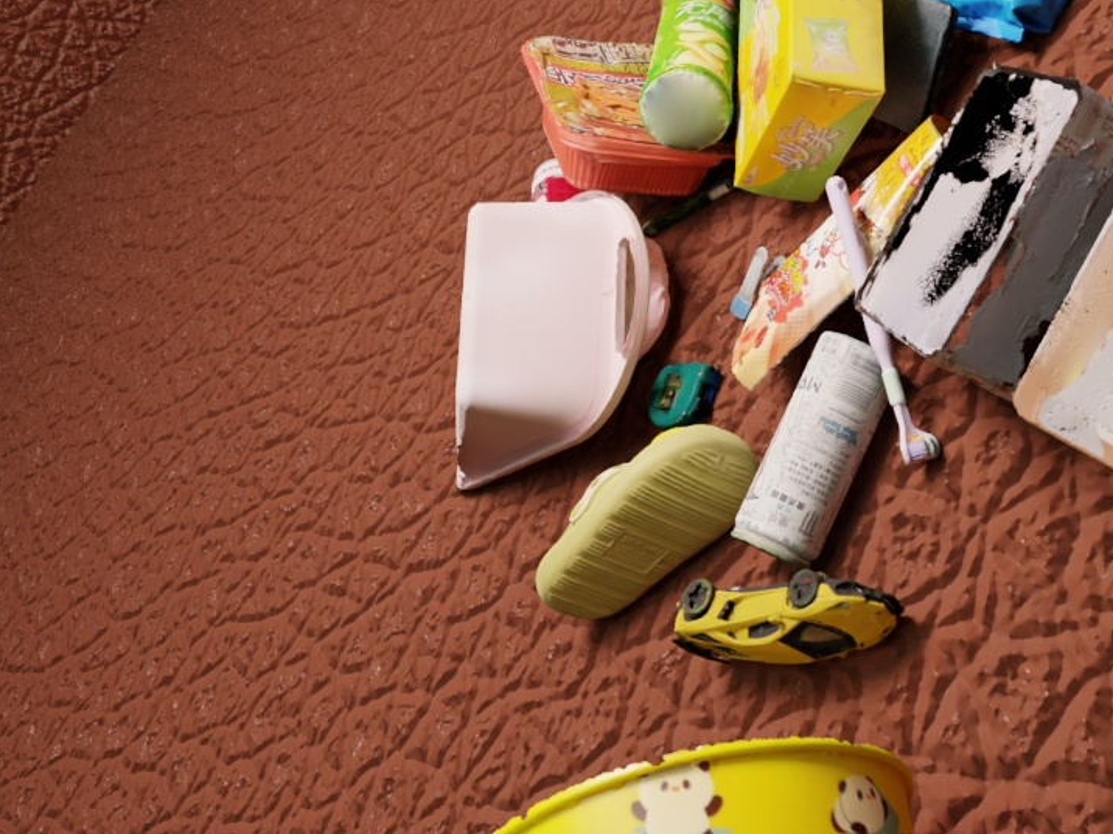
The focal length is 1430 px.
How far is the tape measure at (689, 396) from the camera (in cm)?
106.4
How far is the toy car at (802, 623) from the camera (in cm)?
86.1
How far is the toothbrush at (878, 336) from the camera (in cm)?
89.6
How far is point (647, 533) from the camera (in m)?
0.952
